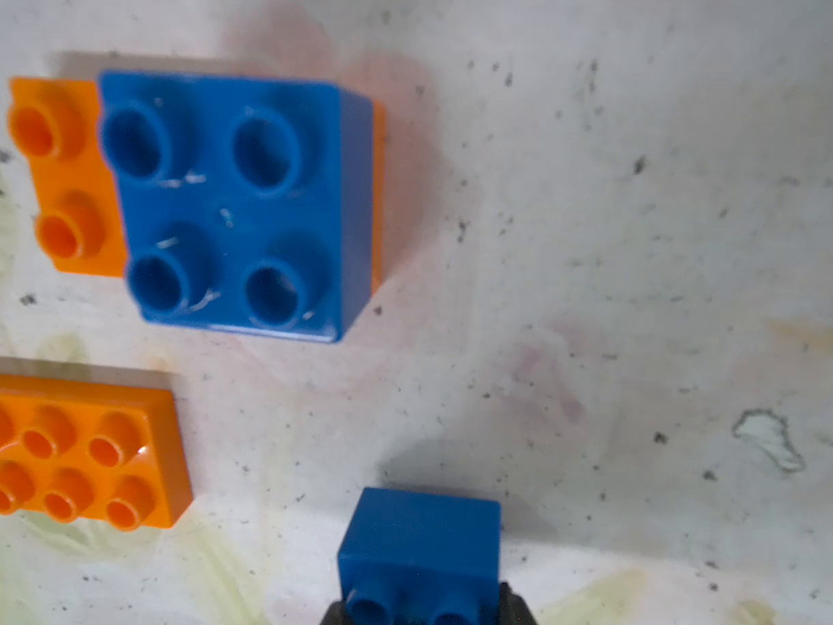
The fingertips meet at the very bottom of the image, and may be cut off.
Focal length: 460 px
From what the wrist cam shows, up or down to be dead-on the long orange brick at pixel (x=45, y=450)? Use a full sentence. In my own camera frame, to point at the long orange brick at pixel (x=45, y=450) I have to go up.
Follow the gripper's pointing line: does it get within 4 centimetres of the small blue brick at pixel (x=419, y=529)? yes
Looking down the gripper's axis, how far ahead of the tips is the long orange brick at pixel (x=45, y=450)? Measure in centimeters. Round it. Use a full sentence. Along where the gripper points, the separation between its tips and the long orange brick at pixel (x=45, y=450) is 2 centimetres.
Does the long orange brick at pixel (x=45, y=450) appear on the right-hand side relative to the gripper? no
